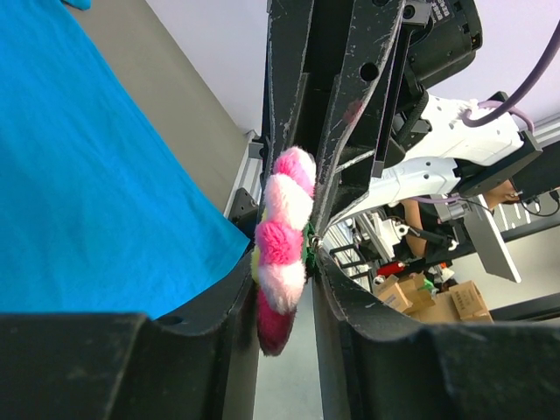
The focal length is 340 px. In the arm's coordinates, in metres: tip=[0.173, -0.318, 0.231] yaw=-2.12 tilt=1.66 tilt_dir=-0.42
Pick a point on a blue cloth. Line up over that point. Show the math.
Blue cloth: pixel (108, 227)
Spot straight below the gripper: (26, 370)
Error right in the picture ≈ -0.002 m
Error up in the picture ≈ 0.139 m
Picture right, in the arm's axes = (cos(yaw), sin(yaw)) = (cos(-2.12), sin(-2.12)) = (-0.522, -0.853)
Picture up, in the arm's axes = (-sin(yaw), cos(yaw)) = (0.853, -0.522)
Move = error right * picture right + error up * picture up = -0.002 * (-0.522, -0.853) + 0.139 * (0.853, -0.522) = (0.120, -0.071) m
Goal = tip + move = (0.173, -0.318) + (0.120, -0.071) = (0.293, -0.389) m
Distance to move = sqrt(0.120^2 + (-0.071)^2) = 0.139 m
Lined up before moving (within 0.02 m)? 0.139 >= 0.02, so no
